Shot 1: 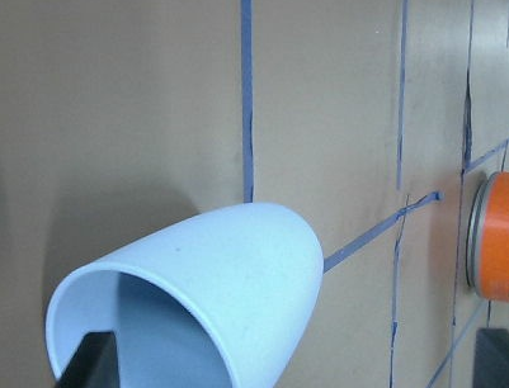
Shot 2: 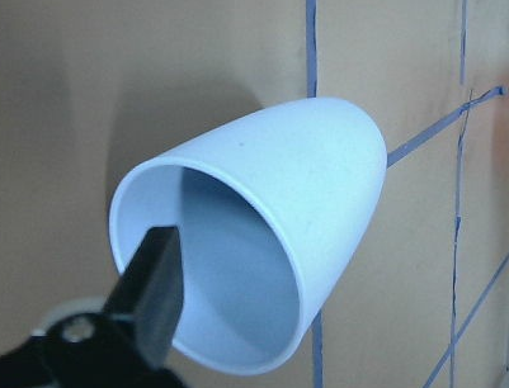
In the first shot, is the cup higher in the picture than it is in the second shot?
no
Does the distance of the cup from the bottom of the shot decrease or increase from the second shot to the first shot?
decrease
